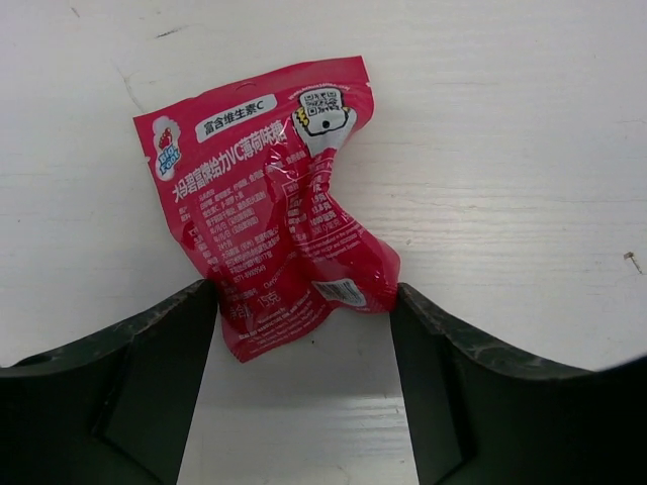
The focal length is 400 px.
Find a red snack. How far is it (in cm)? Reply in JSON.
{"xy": [241, 154], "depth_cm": 12.4}
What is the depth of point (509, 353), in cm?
8.0
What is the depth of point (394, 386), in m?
0.153
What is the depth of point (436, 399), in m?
0.089
